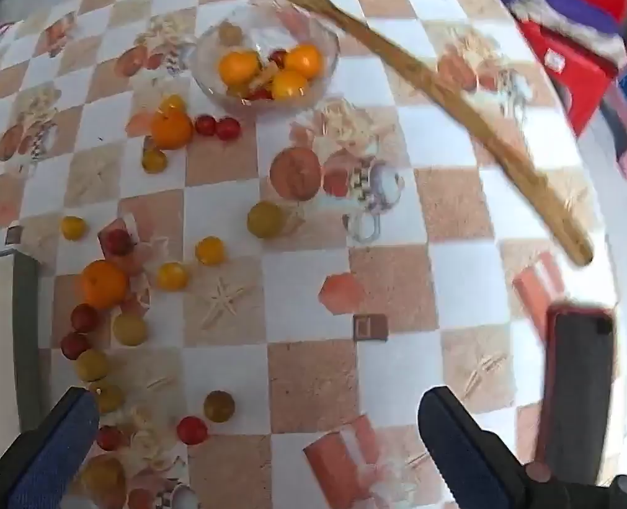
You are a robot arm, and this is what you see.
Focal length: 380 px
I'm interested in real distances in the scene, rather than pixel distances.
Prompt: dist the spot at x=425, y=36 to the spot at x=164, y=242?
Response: Straight line: 13.5 inches.

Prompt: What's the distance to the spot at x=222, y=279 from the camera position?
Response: It's about 11.1 inches away.

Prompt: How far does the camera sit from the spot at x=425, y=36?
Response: Around 14.0 inches.

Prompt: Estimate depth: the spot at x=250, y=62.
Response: It's roughly 12.1 inches from the lens.

